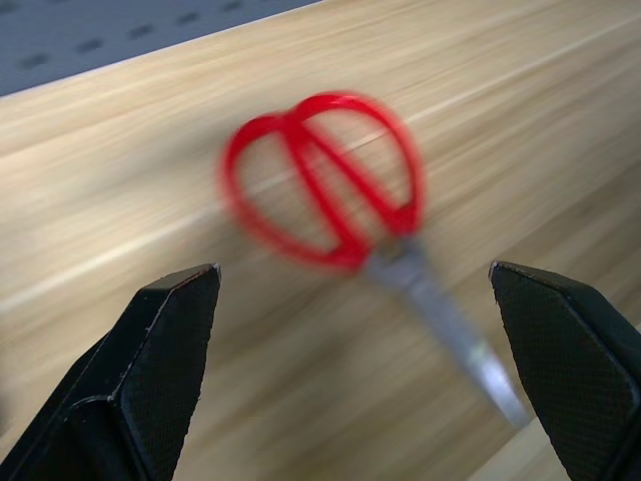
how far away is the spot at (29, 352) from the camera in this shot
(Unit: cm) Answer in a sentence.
The spot at (29, 352) lies at roughly 13.6cm from the camera.
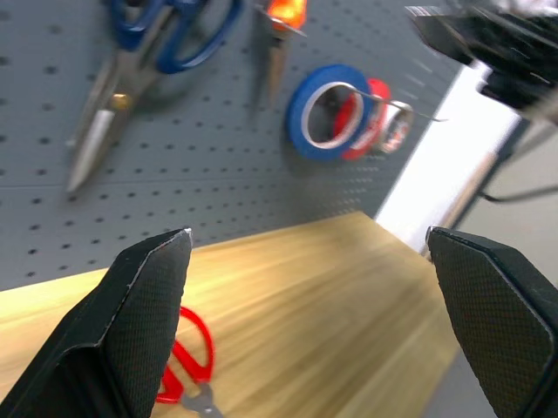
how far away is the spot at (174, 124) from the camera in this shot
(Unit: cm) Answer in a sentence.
The spot at (174, 124) lies at roughly 29.8cm from the camera.
